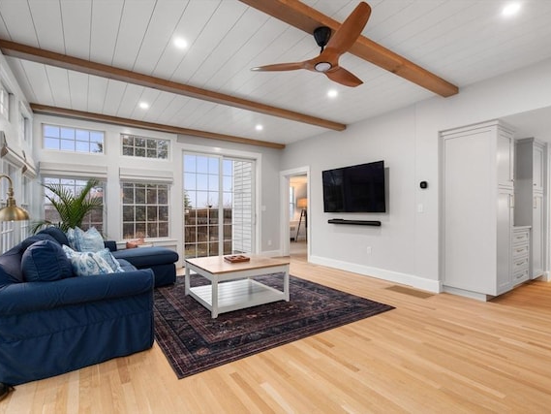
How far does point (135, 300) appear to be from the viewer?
2319mm

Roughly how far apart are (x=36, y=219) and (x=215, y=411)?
4405 mm

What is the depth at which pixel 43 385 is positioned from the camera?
1.94m

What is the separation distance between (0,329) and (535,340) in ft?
13.4

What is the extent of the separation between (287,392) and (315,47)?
2881mm

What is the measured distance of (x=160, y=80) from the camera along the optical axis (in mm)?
3430

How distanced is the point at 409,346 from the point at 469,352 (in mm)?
452

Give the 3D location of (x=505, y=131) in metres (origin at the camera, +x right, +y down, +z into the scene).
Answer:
(2.89, -0.95, 3.59)

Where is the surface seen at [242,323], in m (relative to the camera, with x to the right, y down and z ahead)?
(-0.32, 1.16, 2.91)

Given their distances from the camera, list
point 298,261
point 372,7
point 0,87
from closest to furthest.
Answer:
point 372,7
point 0,87
point 298,261

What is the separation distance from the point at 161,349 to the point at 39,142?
4.02 meters

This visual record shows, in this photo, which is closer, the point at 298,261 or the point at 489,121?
the point at 489,121

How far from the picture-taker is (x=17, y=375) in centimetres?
194

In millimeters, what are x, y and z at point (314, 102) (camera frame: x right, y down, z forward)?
(567, -1519, 4215)

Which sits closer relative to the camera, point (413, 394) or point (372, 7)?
point (413, 394)

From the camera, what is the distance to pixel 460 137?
3776 mm

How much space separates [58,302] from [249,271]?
1748mm

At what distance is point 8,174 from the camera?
3.42 metres

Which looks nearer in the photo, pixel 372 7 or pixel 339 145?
pixel 372 7

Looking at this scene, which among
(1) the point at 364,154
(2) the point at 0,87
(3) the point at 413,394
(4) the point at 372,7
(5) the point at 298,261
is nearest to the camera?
(3) the point at 413,394

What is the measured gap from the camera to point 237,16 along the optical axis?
7.71 ft

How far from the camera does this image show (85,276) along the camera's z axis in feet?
7.29

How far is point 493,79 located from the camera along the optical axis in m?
3.37
